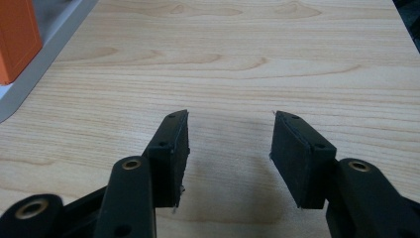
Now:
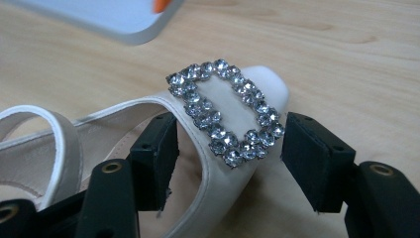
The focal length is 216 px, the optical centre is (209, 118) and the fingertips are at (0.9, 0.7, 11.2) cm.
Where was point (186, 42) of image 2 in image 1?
[54, 110]
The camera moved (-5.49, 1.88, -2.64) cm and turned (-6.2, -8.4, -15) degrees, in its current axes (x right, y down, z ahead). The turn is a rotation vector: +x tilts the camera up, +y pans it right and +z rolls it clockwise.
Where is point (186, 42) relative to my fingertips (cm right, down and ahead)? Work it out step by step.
In image 1: (54, 110)
Lens distortion: small
With the camera's turn undone = (54, 110) rotated by (6.2, 8.4, 15) degrees = (105, 55)
Parallax in x = 105 - 186 = -81 px
Pixels from centre = 105 - 209 = -104 px
Depth = (focal length * move right - pixels from centre * move ahead) / parallax = (216 * (-5.49) - (-104) * (-2.64)) / (-81) = (-1185.84 - 274.56) / (-81) = -1460.4 / (-81) = 18.0 cm
Right of the camera = (x - centre x) * depth / focal length = (186 - 209) * 18.0 / 216 = -1.9 cm
Down from the camera = (y - centre y) * depth / focal length = (42 - 118) * 18.0 / 216 = -6.3 cm
From the fingertips = (right, down, depth) - fingertips = (-1.9, -6.3, 18.0) - (0.9, 0.7, 11.2) = (-2.8, -7.0, 6.8) cm
Is that point where the fingertips would close? no
